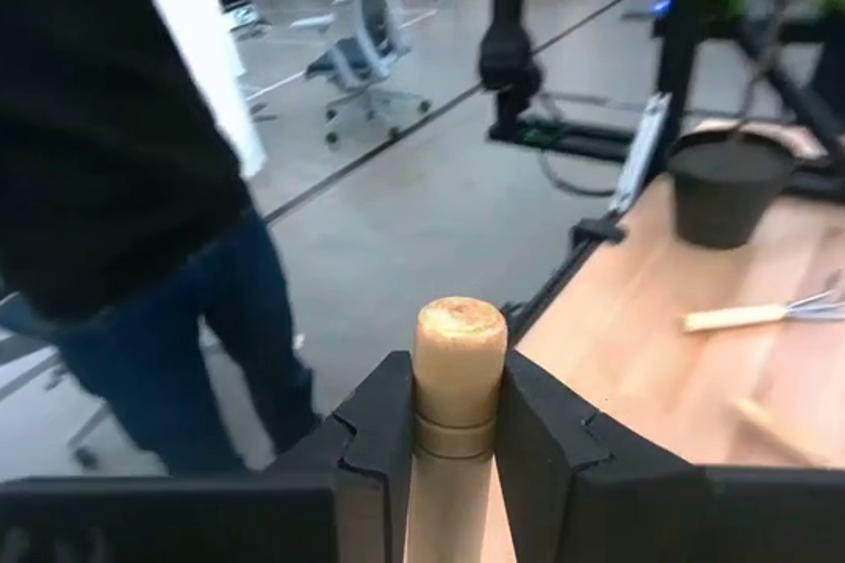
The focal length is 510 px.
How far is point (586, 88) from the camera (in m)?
3.011
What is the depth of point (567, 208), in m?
2.105
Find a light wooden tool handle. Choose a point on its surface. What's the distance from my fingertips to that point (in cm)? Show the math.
Where the fingertips would meet: at (449, 370), depth ≈ 10.9 cm
Light wooden tool handle: at (765, 313), depth ≈ 46.9 cm
Ahead = object depth - fingertip depth = 46.9 - 10.9 = 36.0 cm
Right of the fingertips ≈ 33.2 cm
Down from the fingertips ≈ 0.9 cm
Straight-line distance = sqrt(ahead^2 + right^2 + down^2) = sqrt(36.0^2 + 33.2^2 + 0.9^2) = 49.0 cm
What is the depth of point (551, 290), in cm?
56.2
